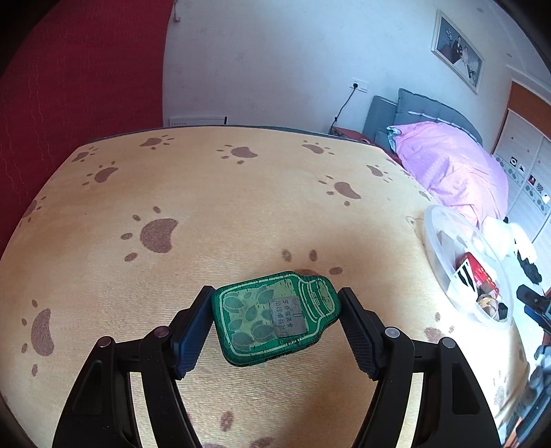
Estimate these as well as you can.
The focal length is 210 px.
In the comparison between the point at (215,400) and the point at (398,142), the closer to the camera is the point at (215,400).
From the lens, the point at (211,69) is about one hundred one centimetres away.
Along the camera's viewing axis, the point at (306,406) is ten centimetres out.
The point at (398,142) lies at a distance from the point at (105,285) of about one hundred sixty-seven centimetres.
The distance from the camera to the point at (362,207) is twenty-seven centimetres.
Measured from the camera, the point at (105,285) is thirteen centimetres away.
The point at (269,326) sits nine centimetres from the camera.
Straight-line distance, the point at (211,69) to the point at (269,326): one hundred forty-nine centimetres.
